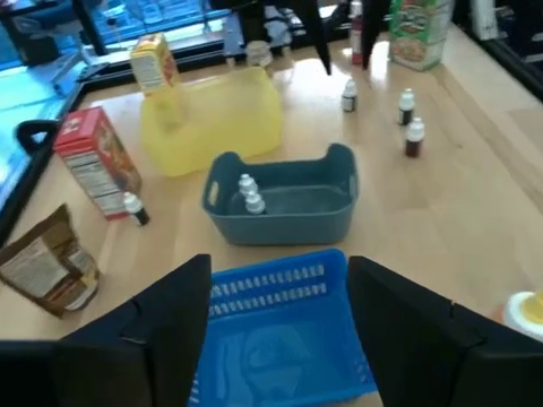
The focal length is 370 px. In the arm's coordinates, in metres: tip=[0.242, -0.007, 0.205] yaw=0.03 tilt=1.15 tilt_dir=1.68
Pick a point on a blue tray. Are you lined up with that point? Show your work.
Blue tray: pixel (274, 356)
Spot straight below the gripper: below the image
Error right in the image ≈ -0.025 m
Error up in the image ≈ 0.068 m
Image right, in the arm's axes = (cos(yaw), sin(yaw)) = (cos(0.03), sin(0.03)) = (1.000, 0.030)
Image up, in the arm's axes = (-sin(yaw), cos(yaw)) = (-0.030, 1.000)
Move = error right × image right + error up × image up = -0.025 × (1.000, 0.030) + 0.068 × (-0.030, 1.000) = (-0.027, 0.067) m
Goal = tip + move = (0.242, -0.007) + (-0.027, 0.067) = (0.215, 0.060) m
Distance to move = √((-0.027)² + 0.067²) = 0.072 m
Lined up (within 0.02 m)? 0.072 ≥ 0.02, so no
